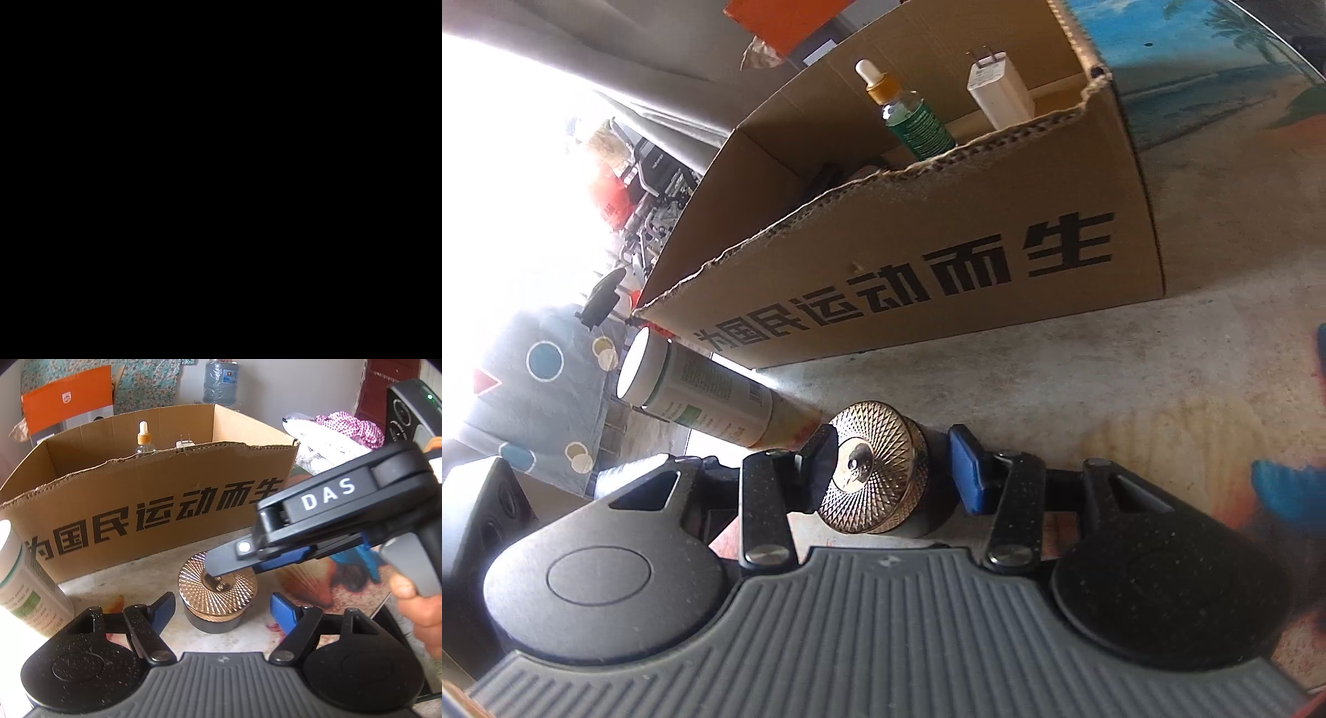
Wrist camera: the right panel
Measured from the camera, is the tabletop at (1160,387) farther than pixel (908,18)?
no
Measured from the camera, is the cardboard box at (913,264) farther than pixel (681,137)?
no
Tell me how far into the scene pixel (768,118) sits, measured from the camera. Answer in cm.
roughly 34.8 cm
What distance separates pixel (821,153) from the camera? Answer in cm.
roughly 38.0 cm
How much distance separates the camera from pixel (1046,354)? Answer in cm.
roughly 18.4 cm
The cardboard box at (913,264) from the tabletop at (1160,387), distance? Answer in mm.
roughly 115 mm
